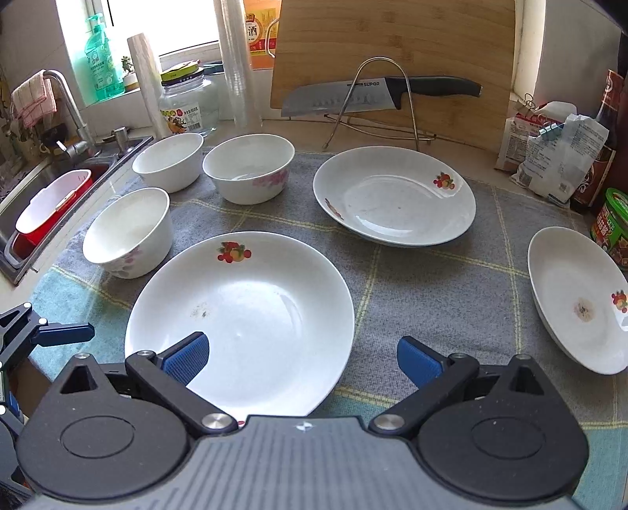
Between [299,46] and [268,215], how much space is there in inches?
10.99

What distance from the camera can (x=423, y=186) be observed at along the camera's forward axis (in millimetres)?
330

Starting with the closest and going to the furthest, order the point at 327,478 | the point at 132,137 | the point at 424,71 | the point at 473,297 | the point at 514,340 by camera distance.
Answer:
the point at 327,478 < the point at 514,340 < the point at 473,297 < the point at 424,71 < the point at 132,137

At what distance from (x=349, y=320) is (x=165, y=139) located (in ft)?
1.279

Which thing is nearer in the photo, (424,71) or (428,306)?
(428,306)

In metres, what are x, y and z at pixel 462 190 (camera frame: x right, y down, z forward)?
(0.181, -0.088, 0.292)

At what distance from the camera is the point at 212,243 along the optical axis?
0.847ft

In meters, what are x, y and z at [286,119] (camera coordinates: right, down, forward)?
(-0.034, -0.281, 0.506)

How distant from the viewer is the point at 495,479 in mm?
33

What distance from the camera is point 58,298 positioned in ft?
0.881

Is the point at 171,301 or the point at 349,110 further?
the point at 349,110

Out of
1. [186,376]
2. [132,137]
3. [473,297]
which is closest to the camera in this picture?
[186,376]

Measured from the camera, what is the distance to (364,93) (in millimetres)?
346

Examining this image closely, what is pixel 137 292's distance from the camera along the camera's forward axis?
0.264m

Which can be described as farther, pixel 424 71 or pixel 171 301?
pixel 424 71

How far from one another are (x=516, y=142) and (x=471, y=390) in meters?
0.434

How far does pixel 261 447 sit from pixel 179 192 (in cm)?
38.8

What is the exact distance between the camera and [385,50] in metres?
0.309

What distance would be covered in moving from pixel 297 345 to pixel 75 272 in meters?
0.304

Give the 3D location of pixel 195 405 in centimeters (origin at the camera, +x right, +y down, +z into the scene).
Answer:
(-2.6, 3.3, 6.2)

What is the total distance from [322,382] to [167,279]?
0.161 m

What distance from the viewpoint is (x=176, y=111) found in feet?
1.407

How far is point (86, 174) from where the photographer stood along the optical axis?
0.477 m
